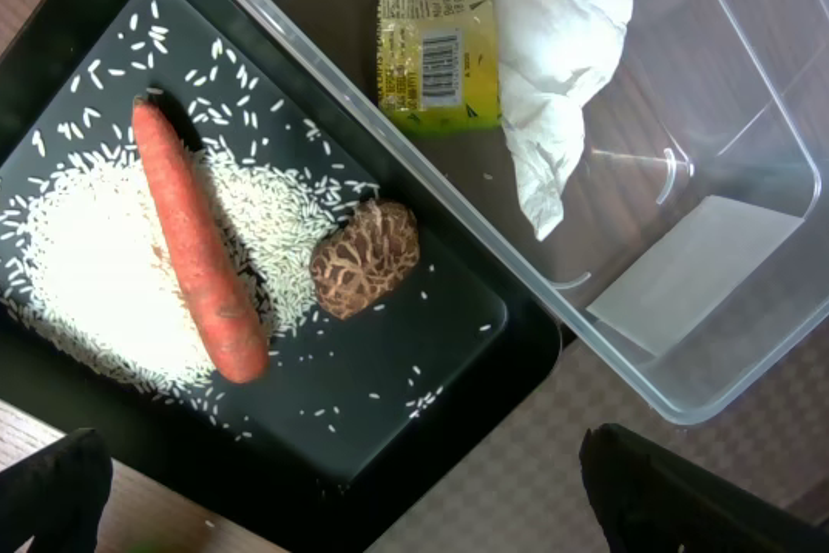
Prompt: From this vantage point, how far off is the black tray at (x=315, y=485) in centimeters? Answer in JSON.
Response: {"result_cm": 30.9}

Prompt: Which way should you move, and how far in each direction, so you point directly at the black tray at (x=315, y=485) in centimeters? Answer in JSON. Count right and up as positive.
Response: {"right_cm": -1.9, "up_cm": -18.0}

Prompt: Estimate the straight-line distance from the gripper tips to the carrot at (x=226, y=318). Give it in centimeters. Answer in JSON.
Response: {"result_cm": 14.6}

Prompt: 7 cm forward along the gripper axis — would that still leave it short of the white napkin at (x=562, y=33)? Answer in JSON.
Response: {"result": true}

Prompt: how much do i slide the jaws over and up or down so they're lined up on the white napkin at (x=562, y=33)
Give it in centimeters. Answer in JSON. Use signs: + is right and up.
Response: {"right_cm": 9.4, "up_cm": 7.2}

